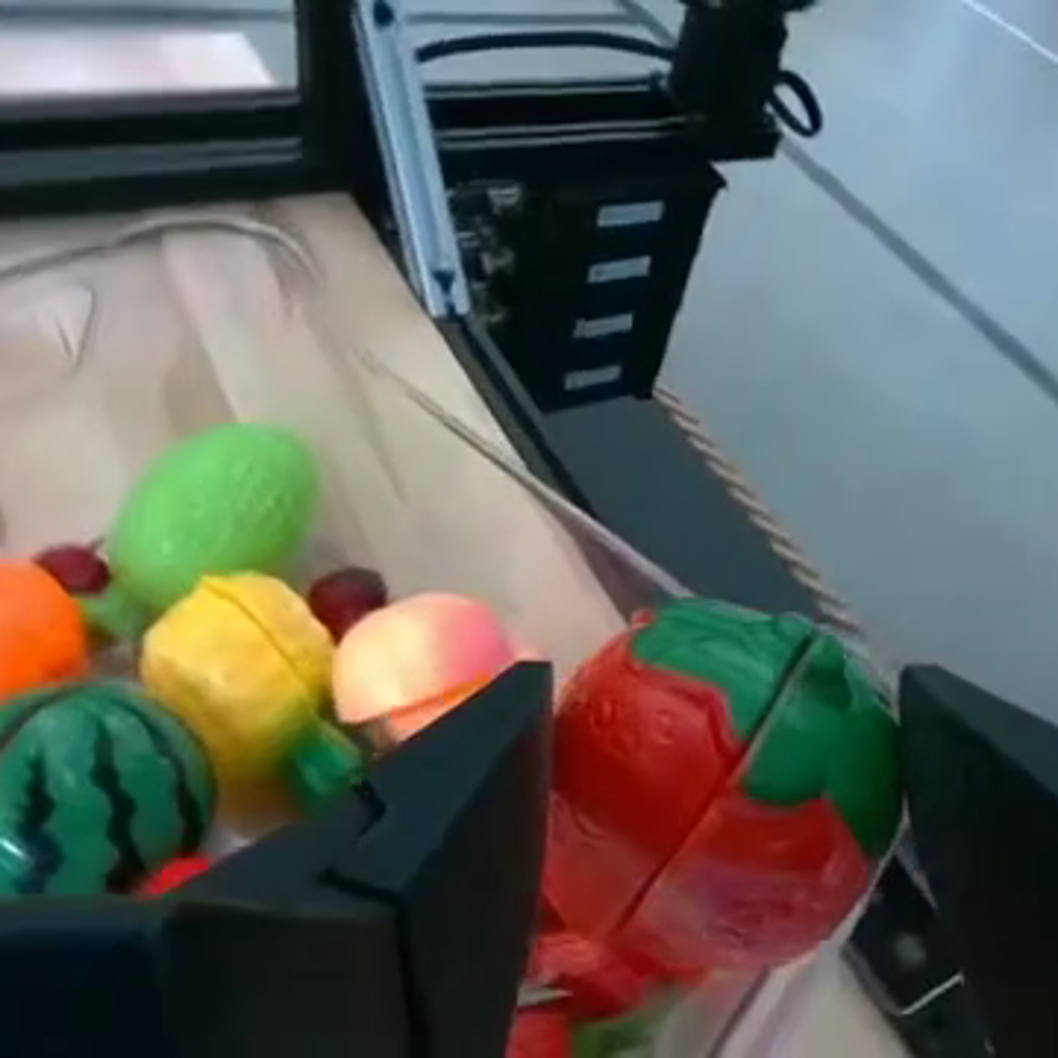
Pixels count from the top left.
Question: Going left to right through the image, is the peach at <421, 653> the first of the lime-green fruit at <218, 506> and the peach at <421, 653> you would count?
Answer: No

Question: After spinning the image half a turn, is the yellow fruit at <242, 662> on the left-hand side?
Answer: No

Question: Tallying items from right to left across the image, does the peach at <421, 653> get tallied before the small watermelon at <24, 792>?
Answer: Yes

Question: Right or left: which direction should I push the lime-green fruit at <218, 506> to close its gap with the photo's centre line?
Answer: Right

